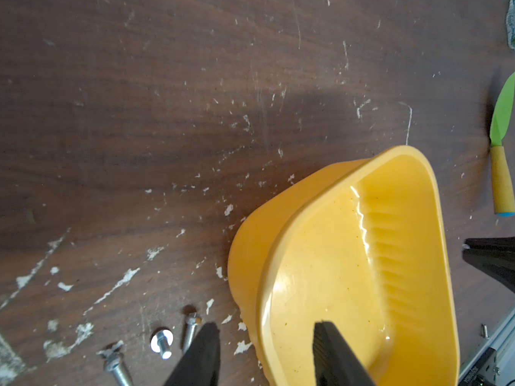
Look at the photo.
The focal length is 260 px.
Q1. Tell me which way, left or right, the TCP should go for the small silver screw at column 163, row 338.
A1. To reach the small silver screw at column 163, row 338, the hand has to go left.

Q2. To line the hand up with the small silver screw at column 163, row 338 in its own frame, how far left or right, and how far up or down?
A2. In the end effector's frame, pointing the fingers straight at the small silver screw at column 163, row 338 calls for a shift of 2.3 in left and 2.0 in down.

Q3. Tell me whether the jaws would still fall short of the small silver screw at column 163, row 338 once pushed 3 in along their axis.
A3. no

